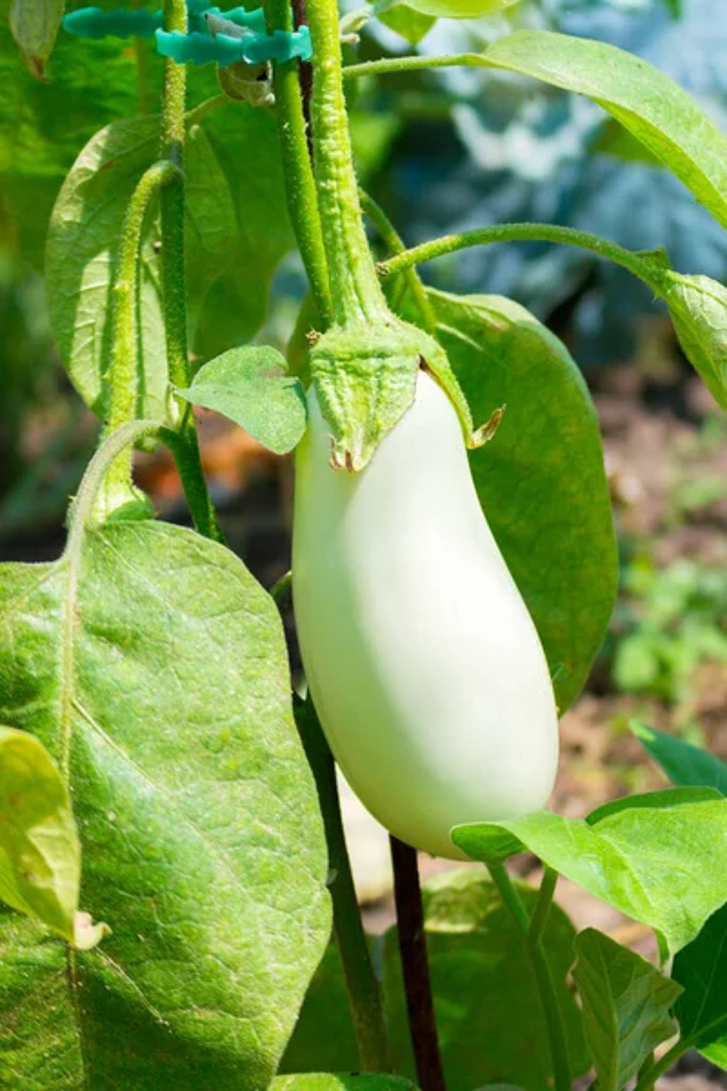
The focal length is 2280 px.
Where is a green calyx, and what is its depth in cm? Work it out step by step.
Location: (380, 386)
Edges: (313, 380), (502, 410)
Apparent size = sqrt((502 - 313)**2 + (410 - 380)**2) = 191 px
Actual size ~ 5.2 cm
Distance = focal length * actual size / apparent size = 2280 * 5.2 / 191 = 62.1 cm
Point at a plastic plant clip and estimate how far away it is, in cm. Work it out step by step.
Location: (235, 48)
Edges: (157, 48), (309, 46)
Apparent size = sqrt((309 - 157)**2 + (48 - 46)**2) = 152 px
Actual size ~ 4.4 cm
Distance = focal length * actual size / apparent size = 2280 * 4.4 / 152 = 66.0 cm
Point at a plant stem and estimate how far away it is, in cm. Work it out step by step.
Location: (344, 902)
Edges: (308, 699), (377, 1070)
Apparent size = sqrt((377 - 308)**2 + (1070 - 699)**2) = 377 px
Actual size ~ 11.8 cm
Distance = focal length * actual size / apparent size = 2280 * 11.8 / 377 = 71.4 cm
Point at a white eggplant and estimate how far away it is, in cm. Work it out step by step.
Location: (417, 635)
Edges: (311, 391), (460, 857)
Apparent size = sqrt((460 - 311)**2 + (857 - 391)**2) = 489 px
Actual size ~ 13.2 cm
Distance = focal length * actual size / apparent size = 2280 * 13.2 / 489 = 61.5 cm
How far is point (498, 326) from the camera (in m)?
0.754
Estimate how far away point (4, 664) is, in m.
0.605
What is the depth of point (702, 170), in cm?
63.7
